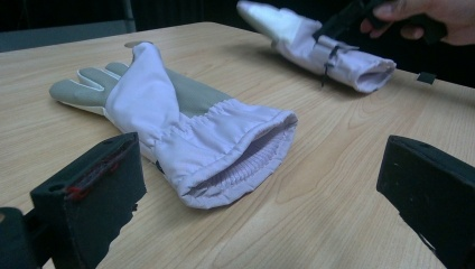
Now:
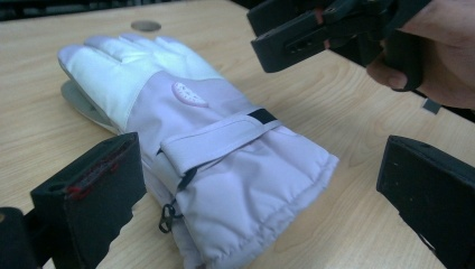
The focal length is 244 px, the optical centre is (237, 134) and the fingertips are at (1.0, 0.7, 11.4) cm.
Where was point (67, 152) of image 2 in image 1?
[57, 137]
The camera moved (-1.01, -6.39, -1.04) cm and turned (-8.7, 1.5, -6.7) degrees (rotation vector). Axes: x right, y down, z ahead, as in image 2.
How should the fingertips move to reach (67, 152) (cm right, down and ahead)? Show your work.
Match in image 1: (57, 137)
Lens distortion: small
With the camera's turn undone = (57, 137) rotated by (8.7, -1.5, 6.7) degrees = (47, 77)
Shift in y = 77 − 152 = -75 px
Pixels from centre = 77 − 134 = -57 px
Depth = (focal length × move down − pixels from centre × move ahead) ÷ shift = (244 × (-6.39) − (-57) × (-1.04)) ÷ (-75) = (-1559.16 − 59.28) ÷ (-75) = -1618.44 ÷ (-75) = 21.6 cm
Right of the camera ≈ -15.2 cm
Down from the camera ≈ 1.6 cm
From the fingertips = (right, down, depth) − fingertips = (-15.2, 1.6, 21.6) − (1.0, 0.7, 11.4) = (-16.2, 0.9, 10.2) cm
Between the fingers? no
